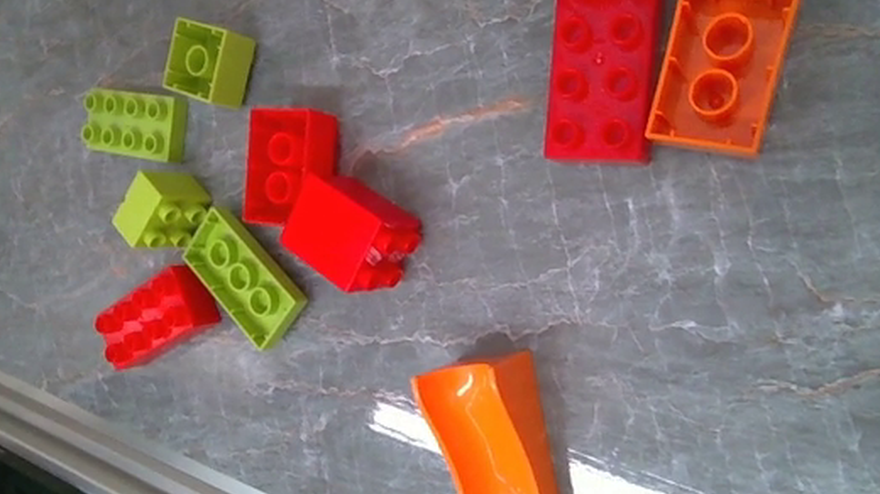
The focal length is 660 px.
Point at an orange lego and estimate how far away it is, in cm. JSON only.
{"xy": [733, 24], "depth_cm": 19.0}
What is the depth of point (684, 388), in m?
0.224
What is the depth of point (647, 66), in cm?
20.3
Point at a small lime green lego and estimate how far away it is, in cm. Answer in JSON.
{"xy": [229, 261], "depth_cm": 30.3}
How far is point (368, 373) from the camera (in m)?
0.285
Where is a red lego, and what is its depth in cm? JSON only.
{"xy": [610, 2], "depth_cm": 20.8}
